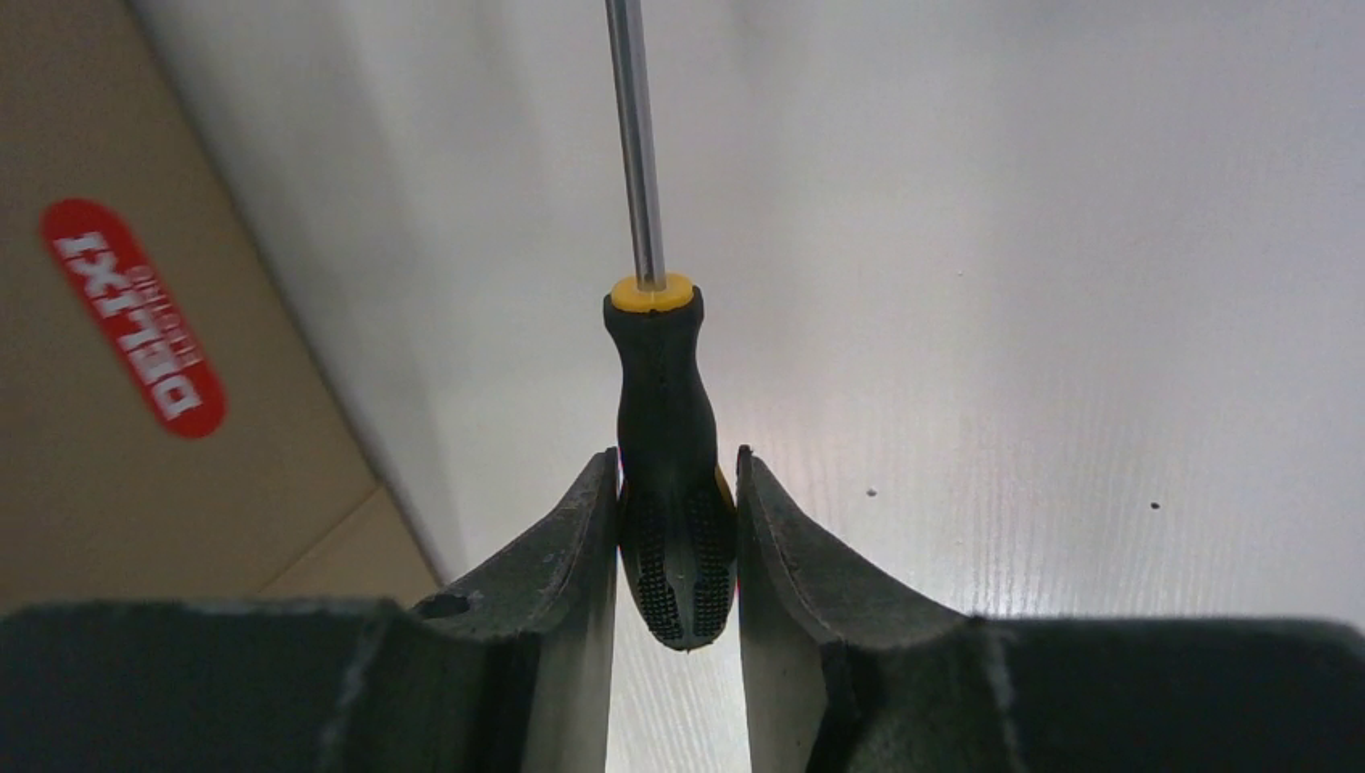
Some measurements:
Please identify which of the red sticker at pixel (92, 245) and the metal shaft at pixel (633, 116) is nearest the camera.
metal shaft
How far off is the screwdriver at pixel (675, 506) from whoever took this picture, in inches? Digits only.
5.2
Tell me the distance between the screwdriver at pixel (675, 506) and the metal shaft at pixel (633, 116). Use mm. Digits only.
69
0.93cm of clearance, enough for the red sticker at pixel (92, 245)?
no
